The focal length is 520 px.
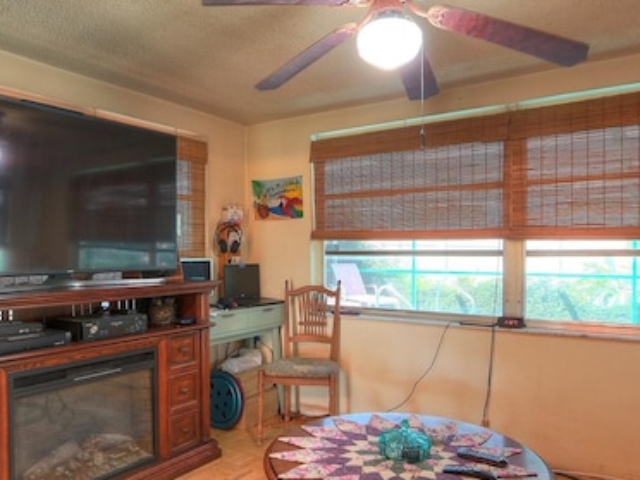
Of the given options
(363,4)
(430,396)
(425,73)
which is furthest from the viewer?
(430,396)

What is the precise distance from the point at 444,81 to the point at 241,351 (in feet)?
7.58

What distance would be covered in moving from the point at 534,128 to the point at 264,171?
201 cm

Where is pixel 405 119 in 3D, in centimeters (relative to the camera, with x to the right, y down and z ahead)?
(57, -81, 361)

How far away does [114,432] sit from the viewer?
260 cm

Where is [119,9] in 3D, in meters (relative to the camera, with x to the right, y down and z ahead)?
(-0.87, -0.99, 2.23)

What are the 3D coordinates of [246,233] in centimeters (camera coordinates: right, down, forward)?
(-61, -5, 422)

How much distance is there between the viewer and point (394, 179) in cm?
363

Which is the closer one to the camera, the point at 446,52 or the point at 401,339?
the point at 446,52

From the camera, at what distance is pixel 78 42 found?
2.56 metres

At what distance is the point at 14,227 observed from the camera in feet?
7.57

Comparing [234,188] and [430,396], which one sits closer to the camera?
[430,396]

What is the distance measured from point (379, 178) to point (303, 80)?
0.89m

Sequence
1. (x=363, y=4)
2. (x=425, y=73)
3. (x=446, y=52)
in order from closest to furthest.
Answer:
(x=363, y=4) → (x=425, y=73) → (x=446, y=52)

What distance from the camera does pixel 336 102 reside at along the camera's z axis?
3.68 metres

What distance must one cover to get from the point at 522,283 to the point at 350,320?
3.86 ft

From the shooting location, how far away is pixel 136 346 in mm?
2649

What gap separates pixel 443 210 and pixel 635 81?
4.02ft

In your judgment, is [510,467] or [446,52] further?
[446,52]

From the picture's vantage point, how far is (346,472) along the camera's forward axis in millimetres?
1812

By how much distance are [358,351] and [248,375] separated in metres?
0.80

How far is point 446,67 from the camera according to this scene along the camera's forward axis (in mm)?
3038

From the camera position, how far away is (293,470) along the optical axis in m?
1.83
